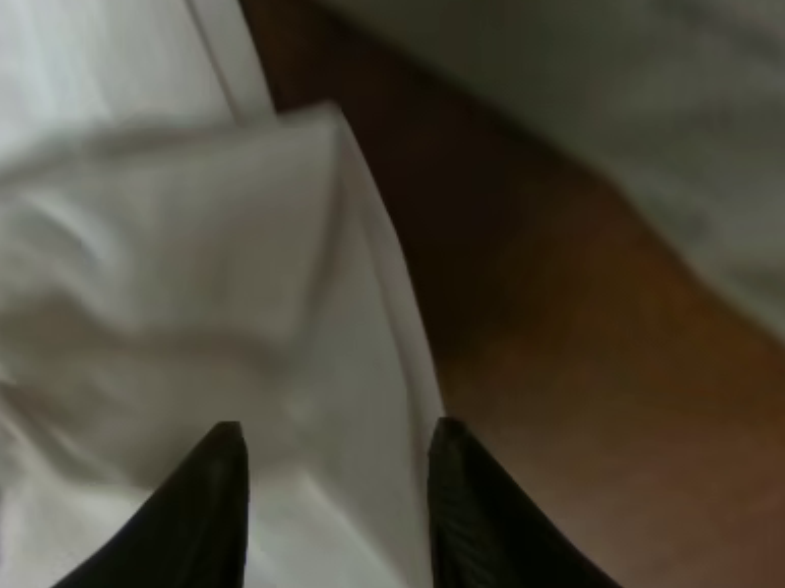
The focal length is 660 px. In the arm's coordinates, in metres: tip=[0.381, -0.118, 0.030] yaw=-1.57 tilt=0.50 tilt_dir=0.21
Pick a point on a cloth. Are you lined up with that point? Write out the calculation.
Cloth: pixel (41, 263)
Spot straight below the gripper: (356, 415)
Offset right in the image ≈ -0.068 m
Offset up in the image ≈ 0.029 m
Image right, in the arm's axes = (cos(yaw), sin(yaw)) = (cos(-1.57), sin(-1.57)) = (0.001, -1.000)
Image up, in the arm's axes = (-sin(yaw), cos(yaw)) = (1.000, 0.001)
Move = offset right · image right + offset up · image up = -0.068 · (0.001, -1.000) + 0.029 · (1.000, 0.001) = (0.029, 0.068) m
Goal = tip + move = (0.381, -0.118) + (0.029, 0.068) = (0.410, -0.050) m
Length of the move = √(0.029² + 0.068²) = 0.074 m
Lined up (within 0.02 m)? 0.074 ≥ 0.02, so no
